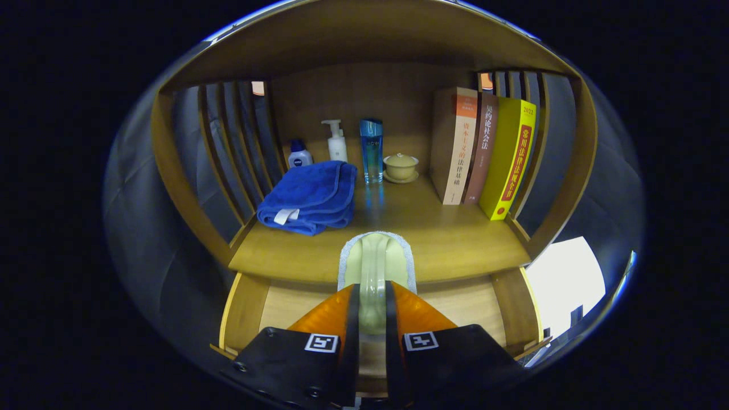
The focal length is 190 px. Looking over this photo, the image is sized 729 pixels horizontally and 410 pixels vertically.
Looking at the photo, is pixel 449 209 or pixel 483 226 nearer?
pixel 483 226

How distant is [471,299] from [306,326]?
367 mm

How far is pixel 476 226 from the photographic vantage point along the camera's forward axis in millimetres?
314

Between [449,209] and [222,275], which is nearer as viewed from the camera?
[222,275]

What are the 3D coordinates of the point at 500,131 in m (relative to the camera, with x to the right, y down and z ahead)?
(0.235, -0.167, 0.244)

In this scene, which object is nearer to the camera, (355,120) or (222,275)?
(222,275)

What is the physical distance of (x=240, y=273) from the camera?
0.268m

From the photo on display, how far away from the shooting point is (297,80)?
1.066 ft

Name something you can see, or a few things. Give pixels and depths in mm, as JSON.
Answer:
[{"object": "white pump bottle", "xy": [338, 142], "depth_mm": 417}, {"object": "small lotion bottle", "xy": [299, 154], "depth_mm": 433}, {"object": "wooden cabinet", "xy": [393, 228], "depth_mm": 329}, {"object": "open drawer", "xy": [245, 310], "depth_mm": 245}, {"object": "folded blue towel", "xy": [310, 197], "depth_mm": 318}, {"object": "tall blue toiletry bottle", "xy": [371, 150], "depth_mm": 412}]

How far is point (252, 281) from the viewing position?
29.3 cm

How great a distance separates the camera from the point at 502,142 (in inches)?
9.74

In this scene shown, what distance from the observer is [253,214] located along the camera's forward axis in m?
0.354

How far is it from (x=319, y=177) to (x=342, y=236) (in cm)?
13.3

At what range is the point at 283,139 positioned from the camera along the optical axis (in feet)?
1.446

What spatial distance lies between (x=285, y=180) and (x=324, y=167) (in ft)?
0.307

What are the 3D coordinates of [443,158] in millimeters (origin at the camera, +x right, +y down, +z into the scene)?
(154, -129, 354)

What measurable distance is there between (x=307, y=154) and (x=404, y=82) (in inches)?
12.77

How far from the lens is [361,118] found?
407mm
